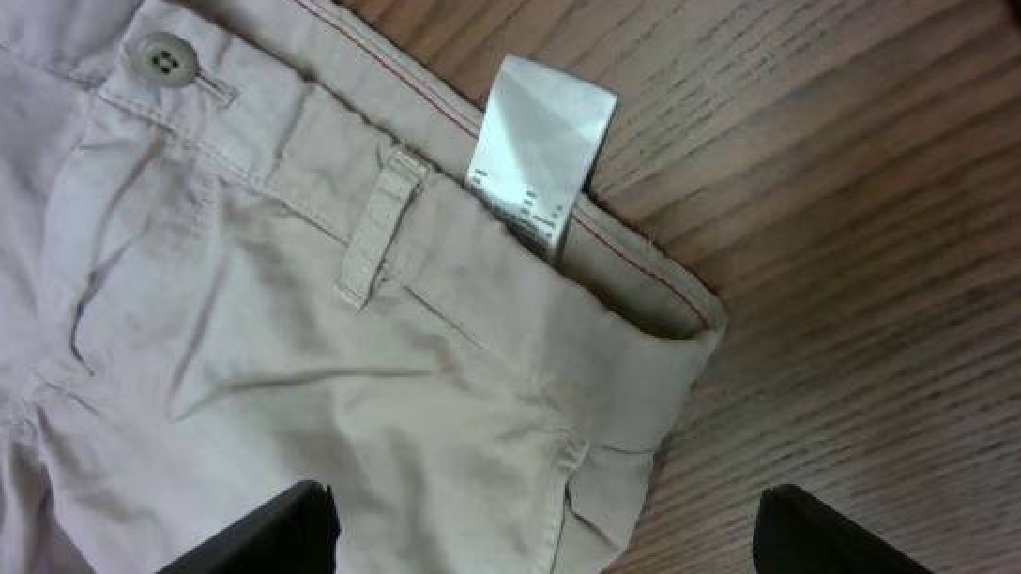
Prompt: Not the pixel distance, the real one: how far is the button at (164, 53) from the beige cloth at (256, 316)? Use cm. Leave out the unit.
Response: 8.8

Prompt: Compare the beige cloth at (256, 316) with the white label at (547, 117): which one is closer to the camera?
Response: white label

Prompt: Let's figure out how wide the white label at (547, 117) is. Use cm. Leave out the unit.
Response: 3.6

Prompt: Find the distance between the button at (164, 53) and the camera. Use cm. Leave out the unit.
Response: 19.0

